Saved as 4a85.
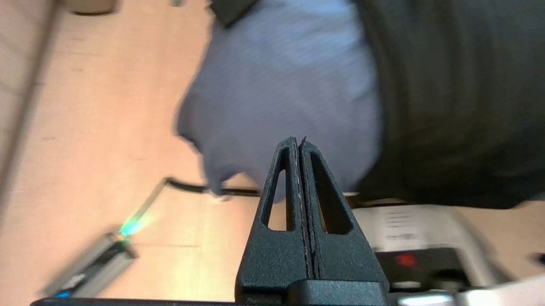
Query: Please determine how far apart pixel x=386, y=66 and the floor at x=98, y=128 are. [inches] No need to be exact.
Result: 39 inches.
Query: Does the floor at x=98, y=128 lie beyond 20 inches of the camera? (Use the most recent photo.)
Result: Yes.
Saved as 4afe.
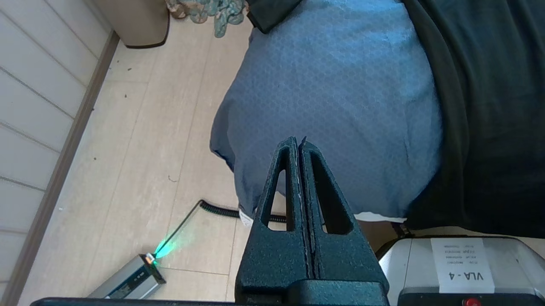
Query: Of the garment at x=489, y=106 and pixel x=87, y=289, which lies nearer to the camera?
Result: The garment at x=489, y=106.
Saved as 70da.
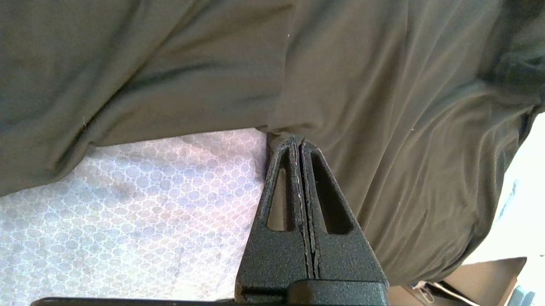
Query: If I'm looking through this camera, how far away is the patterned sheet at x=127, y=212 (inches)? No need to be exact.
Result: 7 inches.
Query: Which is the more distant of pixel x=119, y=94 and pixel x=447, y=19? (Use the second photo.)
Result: Pixel x=119, y=94.
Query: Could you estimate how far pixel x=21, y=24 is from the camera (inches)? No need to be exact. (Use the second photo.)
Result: 32 inches.
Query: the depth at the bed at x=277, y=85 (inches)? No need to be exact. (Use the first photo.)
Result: 14 inches.
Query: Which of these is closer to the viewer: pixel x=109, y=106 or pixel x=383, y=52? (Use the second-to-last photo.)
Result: Pixel x=383, y=52.
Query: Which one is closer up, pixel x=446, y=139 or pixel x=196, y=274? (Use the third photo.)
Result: Pixel x=196, y=274.
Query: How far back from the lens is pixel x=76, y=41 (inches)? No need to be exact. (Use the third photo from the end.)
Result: 42 inches.
